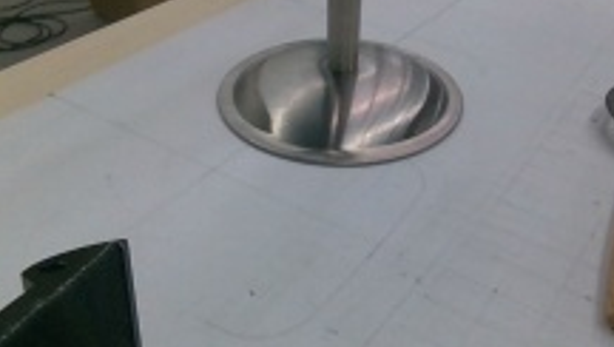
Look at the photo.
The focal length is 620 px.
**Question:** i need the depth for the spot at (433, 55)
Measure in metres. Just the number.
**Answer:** 0.438

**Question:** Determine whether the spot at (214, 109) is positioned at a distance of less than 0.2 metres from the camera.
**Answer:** Nope.

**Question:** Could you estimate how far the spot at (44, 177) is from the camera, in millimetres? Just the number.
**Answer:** 325

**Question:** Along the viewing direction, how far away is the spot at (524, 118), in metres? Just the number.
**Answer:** 0.370

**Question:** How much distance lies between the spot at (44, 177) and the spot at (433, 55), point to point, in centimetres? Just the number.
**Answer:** 26.2

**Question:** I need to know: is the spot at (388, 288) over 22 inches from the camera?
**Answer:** Nope.

